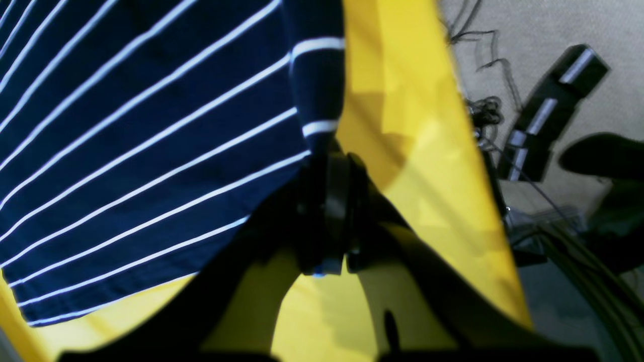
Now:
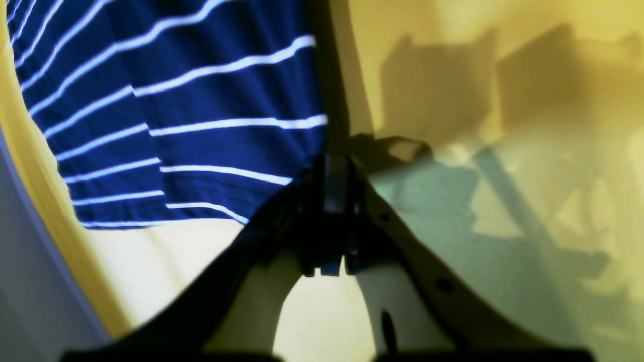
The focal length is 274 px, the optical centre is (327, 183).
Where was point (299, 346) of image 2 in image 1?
out of view
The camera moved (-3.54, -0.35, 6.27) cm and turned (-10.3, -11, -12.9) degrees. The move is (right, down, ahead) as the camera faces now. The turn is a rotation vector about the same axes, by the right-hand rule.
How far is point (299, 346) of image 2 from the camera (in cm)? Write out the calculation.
Match in image 1: out of view, so can't triangulate
Depth by eye ≈ 24.1 cm
